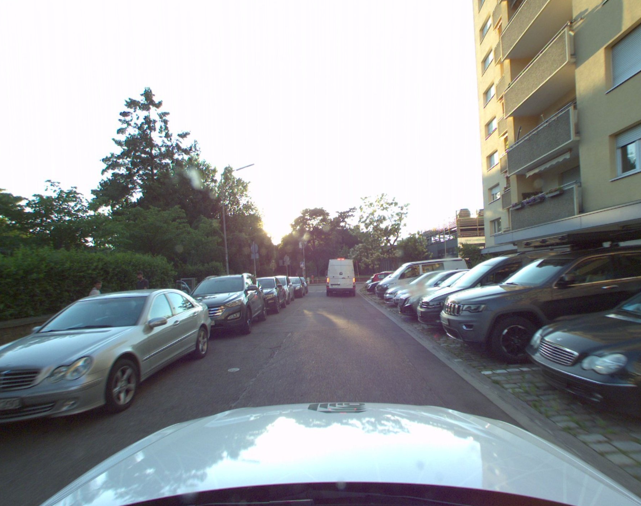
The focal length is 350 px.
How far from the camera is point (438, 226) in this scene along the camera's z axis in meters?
58.8

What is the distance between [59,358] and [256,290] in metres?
7.68

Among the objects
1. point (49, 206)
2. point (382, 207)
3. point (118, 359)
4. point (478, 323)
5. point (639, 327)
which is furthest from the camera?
point (382, 207)

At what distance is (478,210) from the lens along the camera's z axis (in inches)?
1983

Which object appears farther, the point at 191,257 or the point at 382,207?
the point at 382,207

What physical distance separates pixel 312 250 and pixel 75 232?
195ft

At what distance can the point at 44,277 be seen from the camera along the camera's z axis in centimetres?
959

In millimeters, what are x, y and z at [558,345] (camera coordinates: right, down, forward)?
(2733, 1047, 3852)

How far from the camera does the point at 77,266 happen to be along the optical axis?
10.9 metres

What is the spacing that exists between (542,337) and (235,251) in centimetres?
2856

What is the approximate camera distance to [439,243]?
58.8 meters

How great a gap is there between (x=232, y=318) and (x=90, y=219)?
11295mm

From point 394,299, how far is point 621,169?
27.3 feet

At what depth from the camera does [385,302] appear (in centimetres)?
1755

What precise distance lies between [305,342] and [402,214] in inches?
1726

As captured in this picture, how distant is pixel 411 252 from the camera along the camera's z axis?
6039cm

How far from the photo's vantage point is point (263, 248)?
32918 mm

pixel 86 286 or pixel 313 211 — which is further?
pixel 313 211

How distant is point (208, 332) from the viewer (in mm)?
7287

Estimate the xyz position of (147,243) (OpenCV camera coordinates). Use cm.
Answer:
(-1064, -54, 2187)

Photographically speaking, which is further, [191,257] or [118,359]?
[191,257]

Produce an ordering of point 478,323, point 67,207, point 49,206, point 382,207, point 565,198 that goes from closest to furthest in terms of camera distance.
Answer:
point 478,323, point 565,198, point 49,206, point 67,207, point 382,207

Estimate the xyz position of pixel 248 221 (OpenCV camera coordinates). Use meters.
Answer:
(-10.72, -4.51, 52.60)
